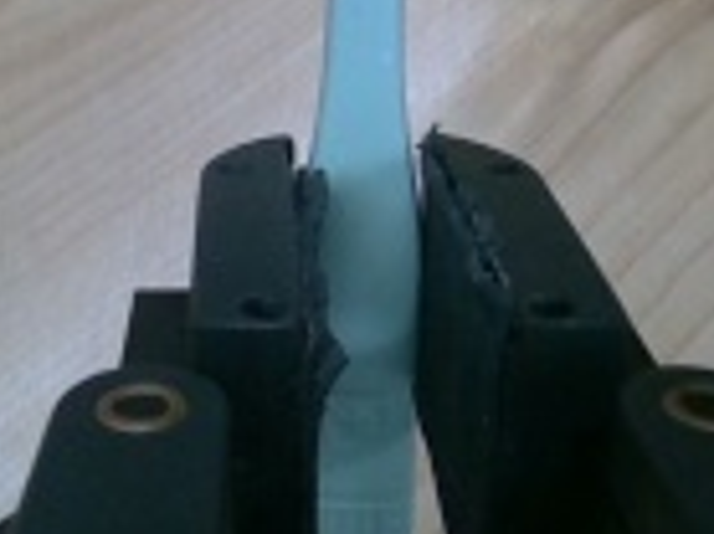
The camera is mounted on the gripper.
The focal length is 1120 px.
(1) What's the spatial distance between the spot at pixel (464, 197) and the light blue toothbrush near (357, 38), in centimetres?
Solution: 1.8 cm.
(2) Camera-to-spot at pixel (28, 300) range?
1: 12.9 cm
2: 20.8 cm
Solution: 2
(3) Depth of the light blue toothbrush near (357, 38) from the viewer?
1: 27.5 cm
2: 16.6 cm
3: 10.0 cm
Solution: 3
(4) I'm wondering how far the spot at pixel (64, 469) is from the spot at pixel (644, 38).
1: 8.7 cm
2: 18.7 cm
3: 40.2 cm
Solution: 2
(5) Please tell me the depth of the spot at pixel (464, 197) as seen from the camera.
1: 9.5 cm
2: 4.5 cm
Solution: 1
(6) Can you tell how far the spot at pixel (511, 146) is from the camera?
1: 11.3 cm
2: 22.1 cm
Solution: 2
